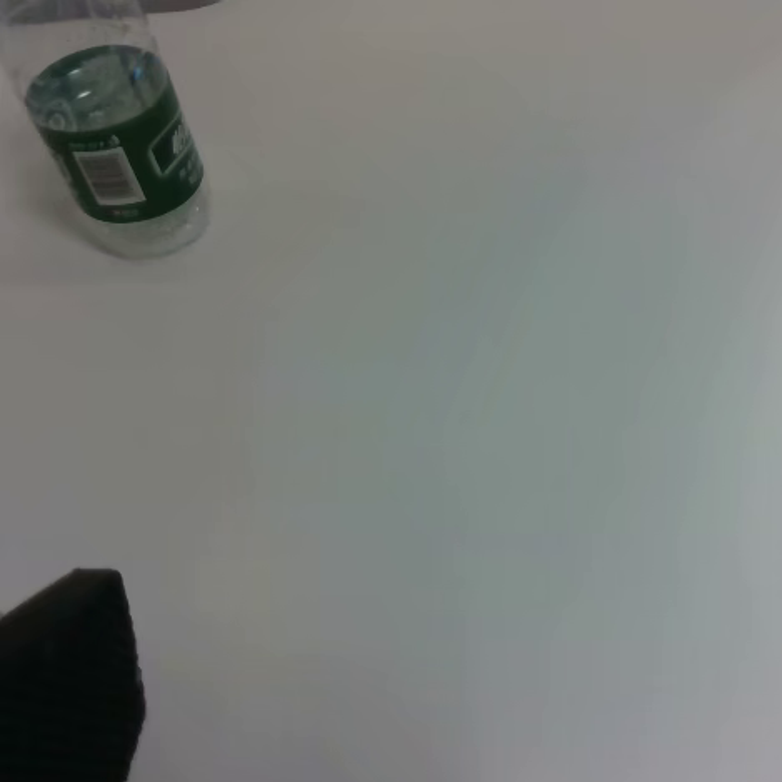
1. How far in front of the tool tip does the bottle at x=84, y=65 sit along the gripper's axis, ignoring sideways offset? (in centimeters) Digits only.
31
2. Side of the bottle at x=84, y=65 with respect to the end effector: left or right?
left
